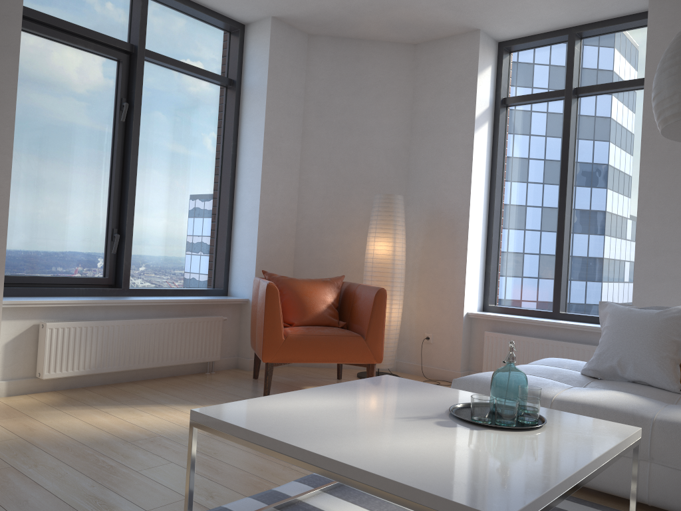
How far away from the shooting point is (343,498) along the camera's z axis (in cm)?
236

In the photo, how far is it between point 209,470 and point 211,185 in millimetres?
3041

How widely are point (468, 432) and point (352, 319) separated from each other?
256 cm

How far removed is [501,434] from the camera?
1856 millimetres

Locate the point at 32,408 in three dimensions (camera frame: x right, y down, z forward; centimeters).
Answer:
(-178, 89, 341)

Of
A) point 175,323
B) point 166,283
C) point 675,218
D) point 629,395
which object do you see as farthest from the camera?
point 166,283

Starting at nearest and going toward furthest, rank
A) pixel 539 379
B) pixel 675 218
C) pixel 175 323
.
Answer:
pixel 539 379, pixel 675 218, pixel 175 323

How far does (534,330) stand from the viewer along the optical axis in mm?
4720

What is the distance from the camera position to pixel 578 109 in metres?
4.89

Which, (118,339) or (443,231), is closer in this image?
(118,339)

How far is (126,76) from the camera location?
4465 mm

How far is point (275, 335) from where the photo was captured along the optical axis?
394cm

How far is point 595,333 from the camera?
14.5ft

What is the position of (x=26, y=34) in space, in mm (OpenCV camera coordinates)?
(-2107, -1478, 3955)

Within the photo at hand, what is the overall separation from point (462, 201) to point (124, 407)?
3.09 meters

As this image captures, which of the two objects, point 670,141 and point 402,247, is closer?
point 670,141

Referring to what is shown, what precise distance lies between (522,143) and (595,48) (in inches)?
36.8

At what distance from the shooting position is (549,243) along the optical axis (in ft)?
16.4

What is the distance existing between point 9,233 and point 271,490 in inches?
106

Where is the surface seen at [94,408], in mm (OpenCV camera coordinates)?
(-1455, 908, 3493)

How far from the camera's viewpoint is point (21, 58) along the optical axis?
394 cm

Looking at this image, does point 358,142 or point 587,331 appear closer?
point 587,331

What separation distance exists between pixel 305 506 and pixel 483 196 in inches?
139
